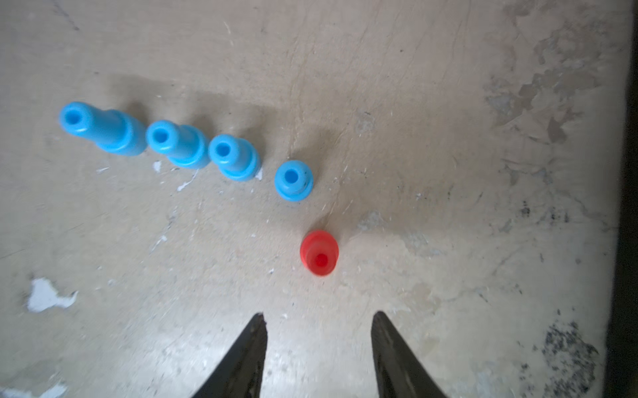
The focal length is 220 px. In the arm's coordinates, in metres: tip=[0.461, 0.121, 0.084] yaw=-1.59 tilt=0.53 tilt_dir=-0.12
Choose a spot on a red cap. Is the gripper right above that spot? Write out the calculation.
Red cap: at (320, 247)
Where the gripper would land: (313, 279)
Error right in the image ≈ 0.001 m
Error up in the image ≈ 0.027 m
Image right, in the arm's axes = (cos(yaw), sin(yaw)) = (cos(-1.59), sin(-1.59)) = (-0.019, -1.000)
Image up, in the arm's axes = (-sin(yaw), cos(yaw)) = (1.000, -0.019)
Move = error right × image right + error up × image up = 0.001 × (-0.019, -1.000) + 0.027 × (1.000, -0.019) = (0.027, -0.002) m
Target = tip + move = (0.461, 0.121) + (0.027, -0.002) = (0.488, 0.119) m
Length of the move = √(0.027² + (-0.002)²) = 0.027 m
Lined up (within 0.02 m)? 0.027 ≥ 0.02, so no
